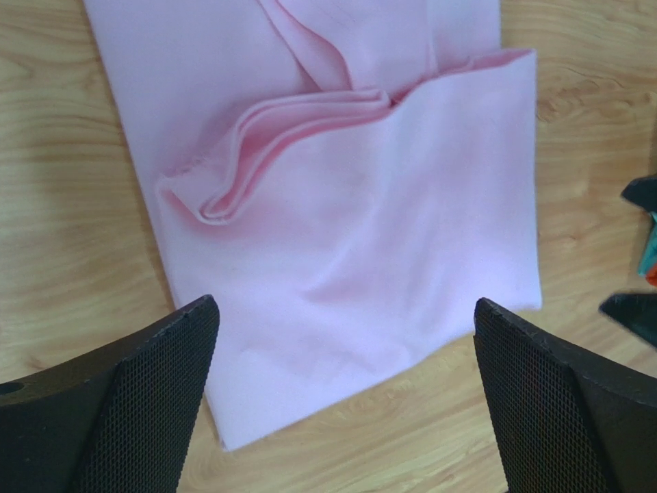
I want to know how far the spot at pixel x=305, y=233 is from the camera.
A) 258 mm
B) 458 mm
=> A
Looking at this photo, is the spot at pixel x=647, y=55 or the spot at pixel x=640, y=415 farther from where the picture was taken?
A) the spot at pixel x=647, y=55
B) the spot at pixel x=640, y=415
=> A
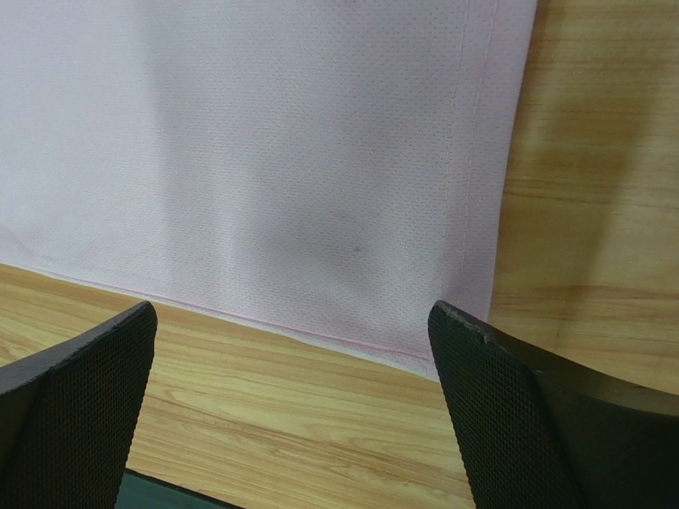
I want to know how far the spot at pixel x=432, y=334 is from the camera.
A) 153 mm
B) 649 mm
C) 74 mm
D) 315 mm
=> A
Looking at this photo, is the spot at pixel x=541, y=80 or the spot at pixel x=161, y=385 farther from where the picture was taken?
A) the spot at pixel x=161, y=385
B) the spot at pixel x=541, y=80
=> A
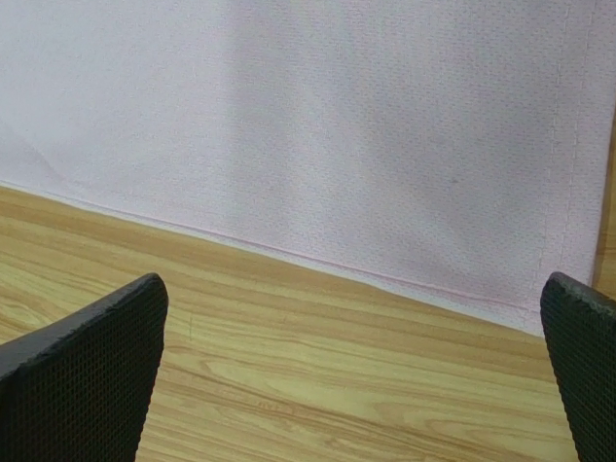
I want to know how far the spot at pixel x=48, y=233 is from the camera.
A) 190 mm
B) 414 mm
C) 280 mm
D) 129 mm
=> C
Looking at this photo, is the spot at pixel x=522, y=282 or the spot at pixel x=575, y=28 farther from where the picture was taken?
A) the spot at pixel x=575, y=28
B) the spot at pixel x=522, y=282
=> B
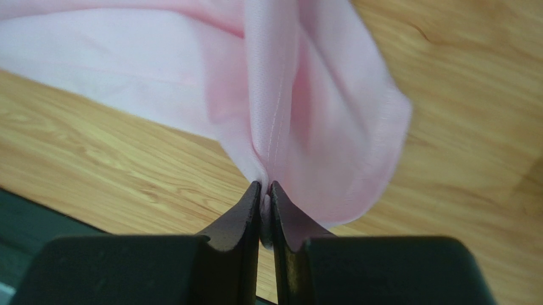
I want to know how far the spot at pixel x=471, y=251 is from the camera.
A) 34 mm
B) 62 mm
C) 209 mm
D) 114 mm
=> C
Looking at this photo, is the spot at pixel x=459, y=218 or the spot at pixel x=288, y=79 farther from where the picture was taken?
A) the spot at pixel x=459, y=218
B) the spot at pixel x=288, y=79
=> A
